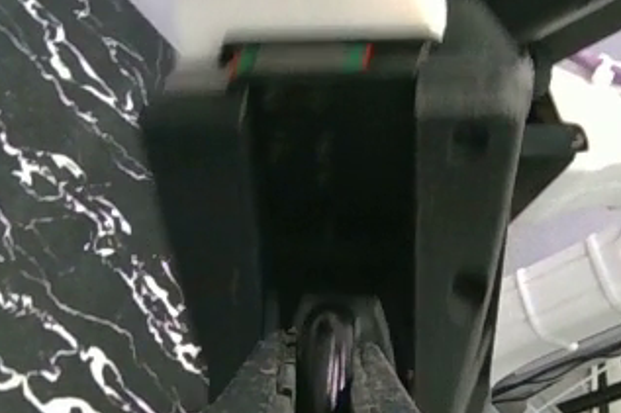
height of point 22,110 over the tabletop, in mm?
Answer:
0 millimeters
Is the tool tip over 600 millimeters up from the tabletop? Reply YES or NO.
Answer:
NO
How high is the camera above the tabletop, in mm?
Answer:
425 millimeters
